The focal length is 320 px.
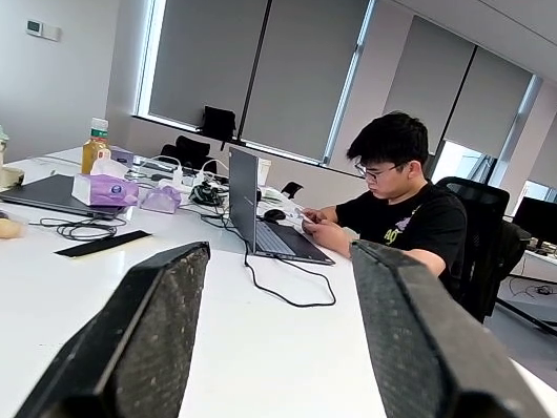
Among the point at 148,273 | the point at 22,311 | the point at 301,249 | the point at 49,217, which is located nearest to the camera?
the point at 148,273

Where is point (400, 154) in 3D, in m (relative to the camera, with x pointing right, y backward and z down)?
(0.358, -0.954, -0.157)

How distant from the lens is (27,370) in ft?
0.948

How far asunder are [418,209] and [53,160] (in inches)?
50.90

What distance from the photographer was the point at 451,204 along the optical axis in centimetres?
95.8

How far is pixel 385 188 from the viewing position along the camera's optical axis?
101.5cm

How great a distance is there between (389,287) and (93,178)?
83.0cm

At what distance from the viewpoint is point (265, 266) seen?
0.725 meters

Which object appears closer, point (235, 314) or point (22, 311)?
point (22, 311)

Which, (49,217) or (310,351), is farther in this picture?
(49,217)

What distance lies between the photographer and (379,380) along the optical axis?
0.254 feet

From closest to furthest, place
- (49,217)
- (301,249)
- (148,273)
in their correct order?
(148,273), (49,217), (301,249)

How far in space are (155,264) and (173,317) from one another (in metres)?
0.013

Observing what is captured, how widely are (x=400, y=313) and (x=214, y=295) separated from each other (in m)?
0.497

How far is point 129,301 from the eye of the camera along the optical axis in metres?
0.062

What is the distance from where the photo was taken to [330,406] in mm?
351

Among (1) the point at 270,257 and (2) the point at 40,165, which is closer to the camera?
(1) the point at 270,257

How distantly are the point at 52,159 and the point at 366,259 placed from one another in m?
1.400

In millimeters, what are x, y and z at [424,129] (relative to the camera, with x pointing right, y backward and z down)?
(430, -972, -233)

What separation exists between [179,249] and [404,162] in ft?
3.185

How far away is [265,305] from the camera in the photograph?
54.2 centimetres

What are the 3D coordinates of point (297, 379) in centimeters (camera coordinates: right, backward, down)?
(2.4, -37.9, 21.0)

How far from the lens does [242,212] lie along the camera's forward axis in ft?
2.837
